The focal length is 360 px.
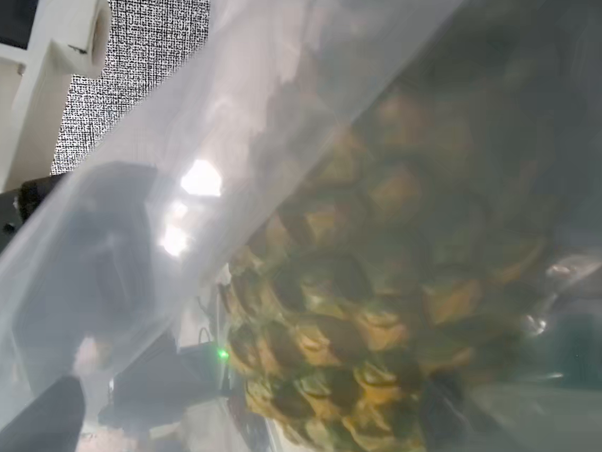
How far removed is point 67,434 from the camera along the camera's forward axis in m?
0.09

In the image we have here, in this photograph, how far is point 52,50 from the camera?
0.11 meters

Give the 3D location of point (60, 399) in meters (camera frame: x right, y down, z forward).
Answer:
(-0.061, 0.041, 0.086)

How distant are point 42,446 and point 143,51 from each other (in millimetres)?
513

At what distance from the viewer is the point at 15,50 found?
0.357 ft

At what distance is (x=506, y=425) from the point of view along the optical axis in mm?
93

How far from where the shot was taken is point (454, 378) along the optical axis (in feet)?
0.29

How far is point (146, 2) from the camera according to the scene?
0.43 m

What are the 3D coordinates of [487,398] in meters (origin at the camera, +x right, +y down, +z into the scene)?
(0.042, 0.036, 0.091)

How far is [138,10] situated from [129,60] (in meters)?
0.07

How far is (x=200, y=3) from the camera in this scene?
18.17 inches

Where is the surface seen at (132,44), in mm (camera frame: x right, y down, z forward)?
(-239, -240, 460)

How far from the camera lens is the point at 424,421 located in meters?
0.09

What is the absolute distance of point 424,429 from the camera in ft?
0.28
